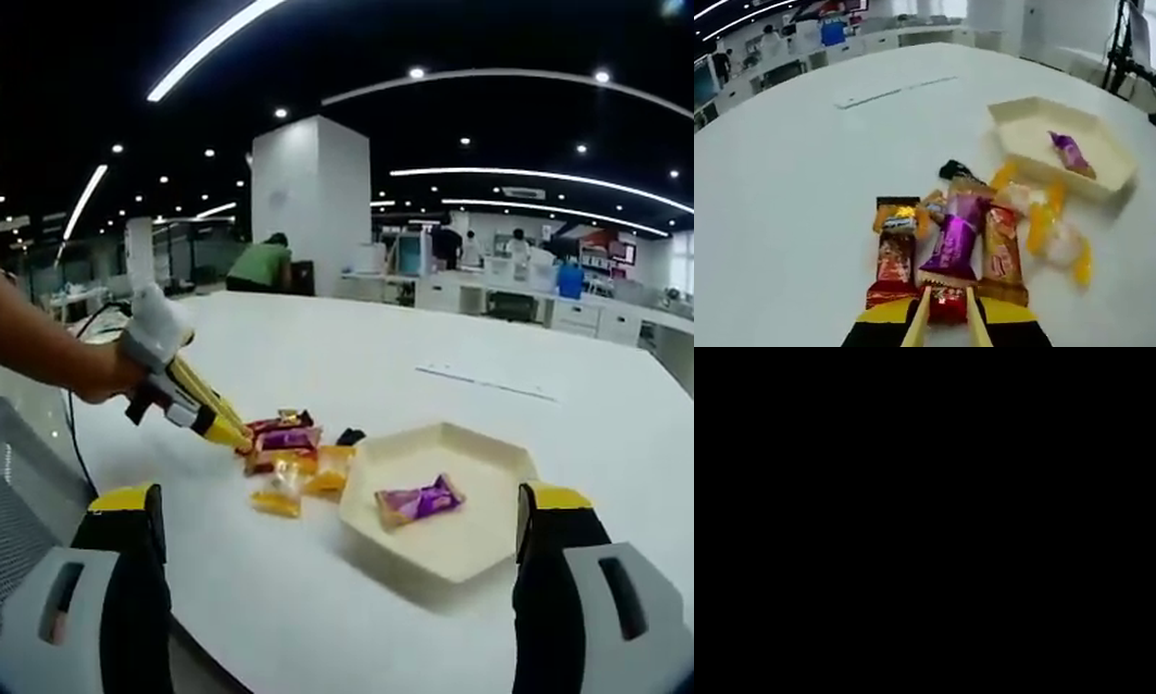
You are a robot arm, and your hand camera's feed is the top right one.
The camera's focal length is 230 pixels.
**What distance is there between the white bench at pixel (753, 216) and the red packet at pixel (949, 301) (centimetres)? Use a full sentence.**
Taking depth into account, the white bench at pixel (753, 216) and the red packet at pixel (949, 301) are 23 centimeters apart.

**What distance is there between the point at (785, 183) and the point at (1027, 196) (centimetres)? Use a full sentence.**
Taking depth into account, the point at (785, 183) and the point at (1027, 196) are 27 centimeters apart.

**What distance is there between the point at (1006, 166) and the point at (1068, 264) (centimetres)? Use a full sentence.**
Taking depth into account, the point at (1006, 166) and the point at (1068, 264) are 11 centimeters apart.

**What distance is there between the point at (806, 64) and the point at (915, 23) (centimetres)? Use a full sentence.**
Taking depth into account, the point at (806, 64) and the point at (915, 23) are 248 centimeters apart.

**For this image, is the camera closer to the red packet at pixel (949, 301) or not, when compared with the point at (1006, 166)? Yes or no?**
yes

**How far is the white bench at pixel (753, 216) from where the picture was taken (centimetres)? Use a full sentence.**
Looking through the camera, the white bench at pixel (753, 216) is about 21 centimeters away.

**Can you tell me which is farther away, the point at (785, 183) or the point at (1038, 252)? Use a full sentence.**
When the point at (785, 183) and the point at (1038, 252) are compared by camera distance, the farther is the point at (785, 183).

